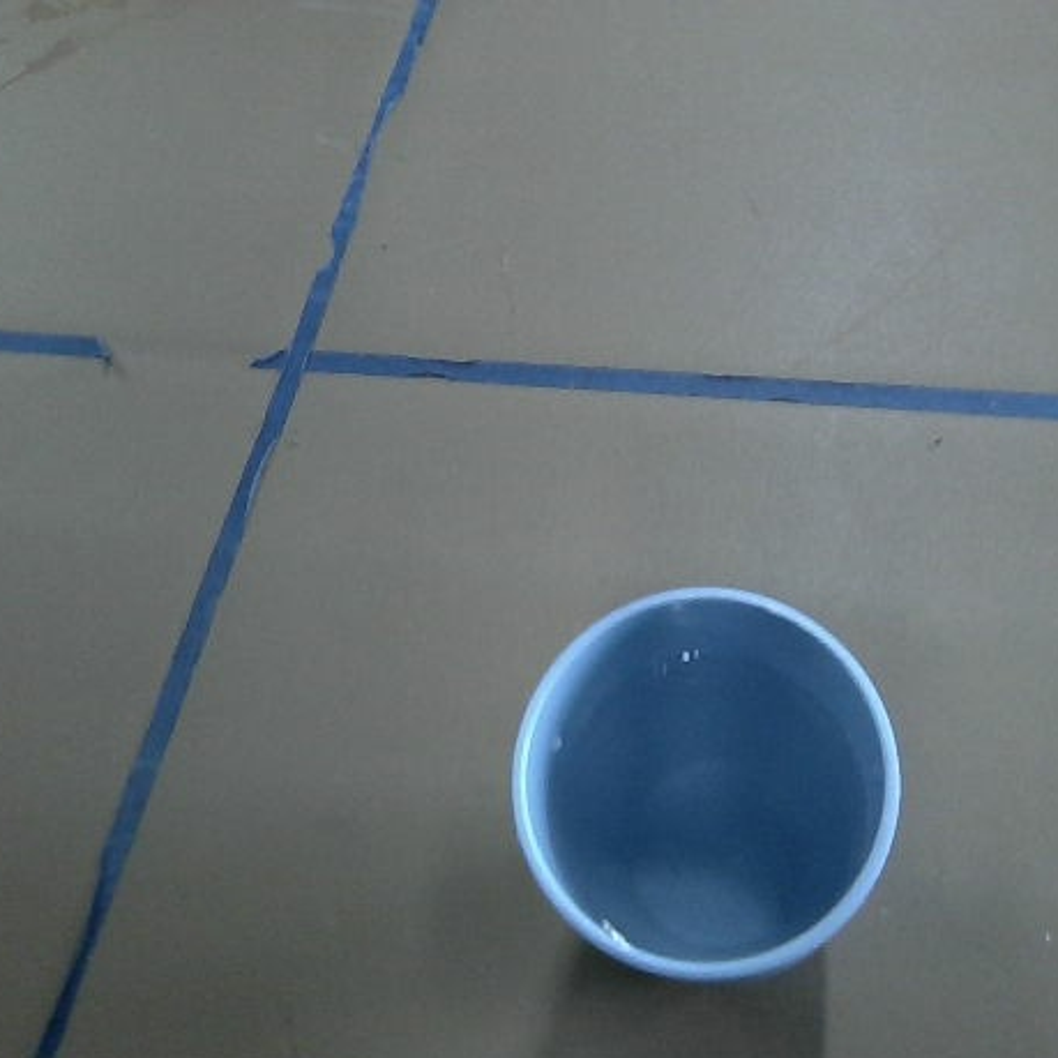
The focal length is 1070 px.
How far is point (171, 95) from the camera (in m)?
0.501
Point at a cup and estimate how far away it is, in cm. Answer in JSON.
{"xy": [708, 766], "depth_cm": 29.9}
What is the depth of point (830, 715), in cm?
24.1
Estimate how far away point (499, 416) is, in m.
0.390
